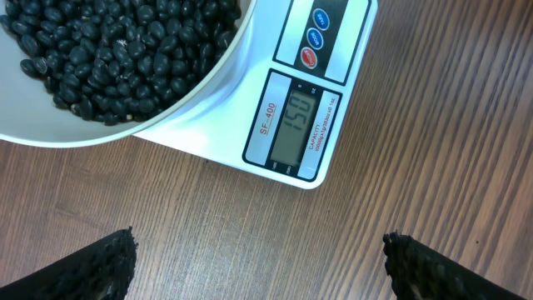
Input: How far are the gripper fingertips from the scale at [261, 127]?
Output: 11 centimeters.
Input: What planar nudge makes the fingers point straight at the display?
Output: Right: 2 centimeters / up: 1 centimeter.
Input: After going 20 centimeters forward, am I still short of the display?
Output: No.
